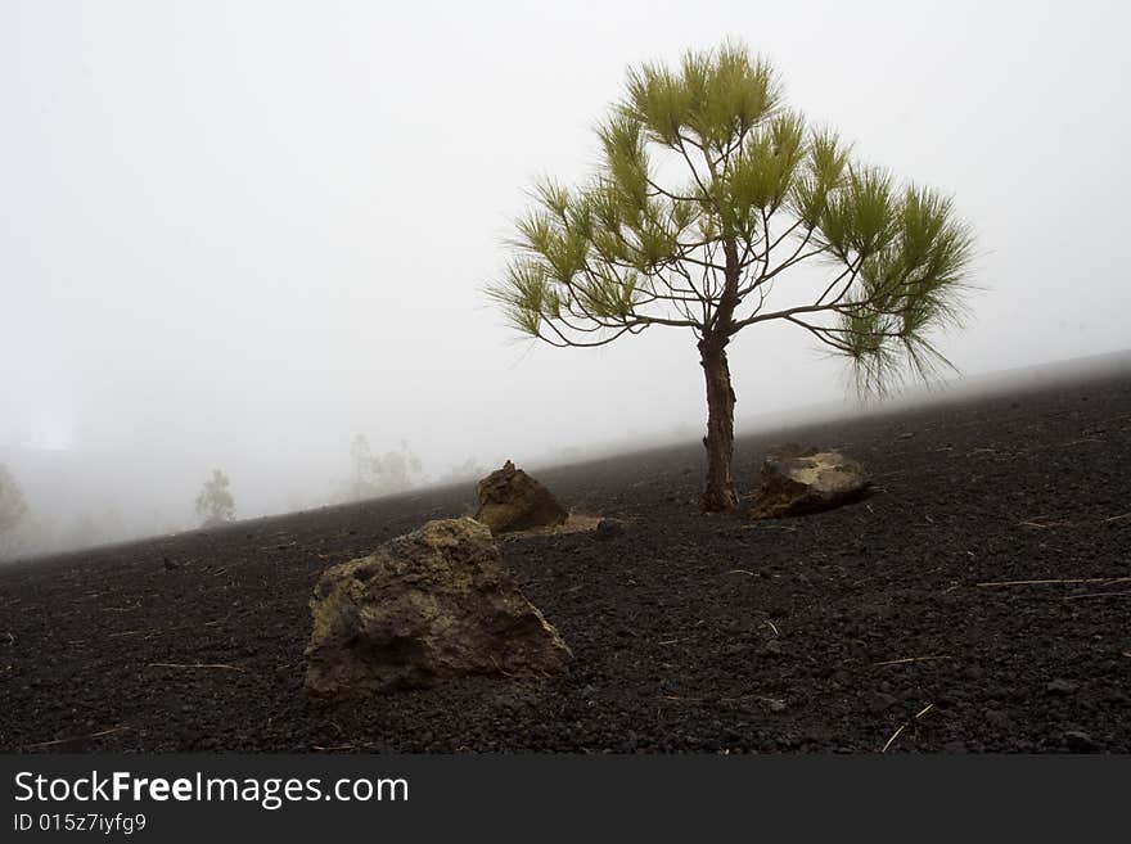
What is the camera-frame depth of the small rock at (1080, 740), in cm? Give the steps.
Edge pixels: (1061, 741), (1098, 743)
Real size across the view ≈ 8.0 cm
Apparent size = √((1098 - 1061)² + (743 - 741)²) = 37 px
Focal length ≈ 660 px
Distance = focal length × real size / apparent size = 660 × 8.0 / 37 = 142.7 cm
